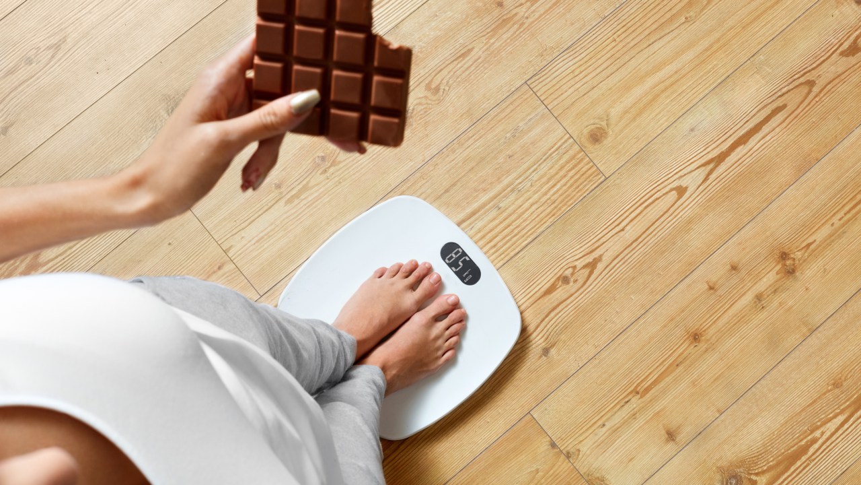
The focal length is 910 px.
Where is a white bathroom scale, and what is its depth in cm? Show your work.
Position in the image: (459, 277)
Edges: (347, 225), (485, 379)
Size in pixels = sqrt((485 - 347)^2 + (379 - 225)^2) = 207 px
True size ≈ 29.0 cm
Distance = focal length * true size / size in pixels = 910 * 29.0 / 207 = 127.5 cm
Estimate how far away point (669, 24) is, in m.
1.330
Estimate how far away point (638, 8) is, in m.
1.332
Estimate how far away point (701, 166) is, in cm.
132.1
